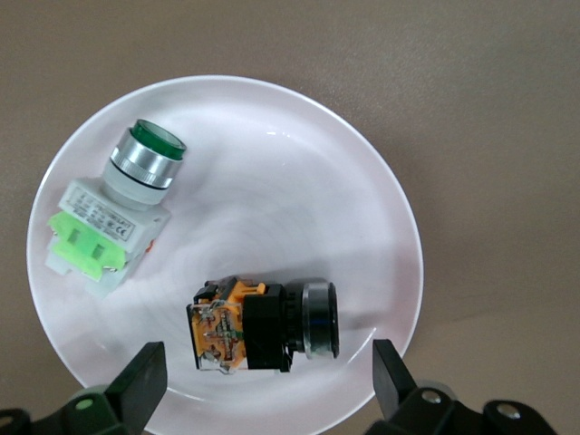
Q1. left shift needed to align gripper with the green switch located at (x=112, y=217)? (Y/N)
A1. Y

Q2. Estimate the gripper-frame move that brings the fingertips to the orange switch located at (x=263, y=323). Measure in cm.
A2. Roughly 0.2 centimetres to the left, 1.4 centimetres up and 0.7 centimetres back.

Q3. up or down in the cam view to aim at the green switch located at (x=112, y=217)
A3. Go up to aim at the green switch located at (x=112, y=217).

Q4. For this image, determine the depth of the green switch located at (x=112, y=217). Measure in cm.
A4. It's about 14.6 centimetres away.

